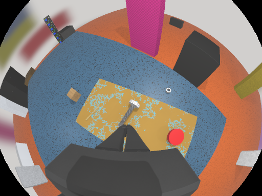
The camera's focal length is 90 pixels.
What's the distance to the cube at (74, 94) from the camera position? That's 31.0cm.
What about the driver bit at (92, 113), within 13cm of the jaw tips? Nope
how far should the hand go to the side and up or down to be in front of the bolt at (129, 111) About 0.1cm right and 0.4cm up.
